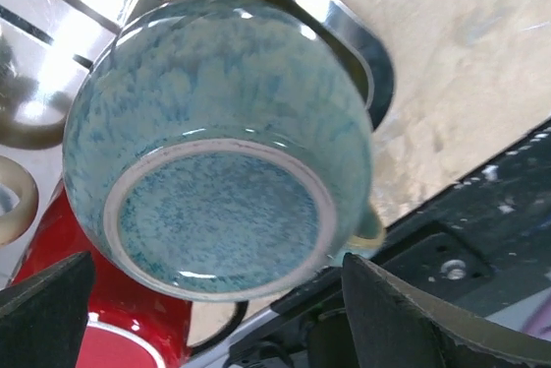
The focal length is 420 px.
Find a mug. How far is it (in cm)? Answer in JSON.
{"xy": [217, 120], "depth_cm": 10.8}
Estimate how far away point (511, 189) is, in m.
0.233
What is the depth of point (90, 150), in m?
0.118
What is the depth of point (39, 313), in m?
0.106
